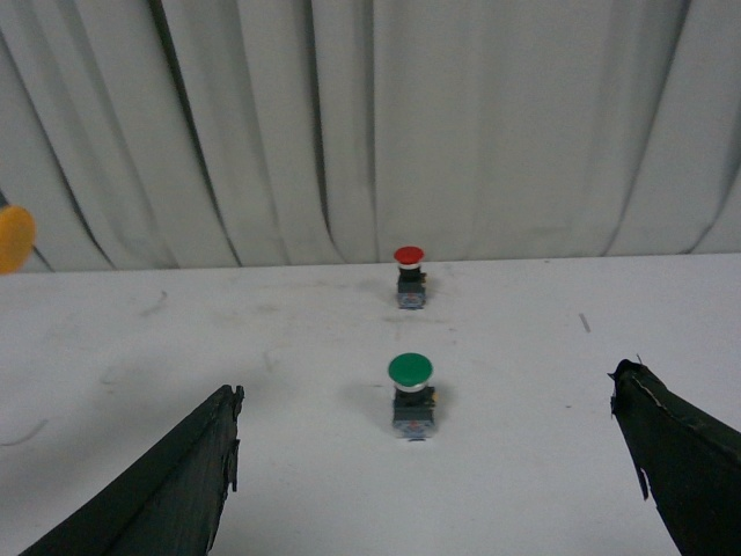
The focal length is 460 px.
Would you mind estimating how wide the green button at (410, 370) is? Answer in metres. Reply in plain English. The green button at (410, 370) is roughly 0.037 metres across.
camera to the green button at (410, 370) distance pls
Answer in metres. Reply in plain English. The camera is separated from the green button at (410, 370) by 0.396 metres.
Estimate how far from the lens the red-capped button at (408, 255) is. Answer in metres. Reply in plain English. The red-capped button at (408, 255) is at a depth of 0.580 metres.
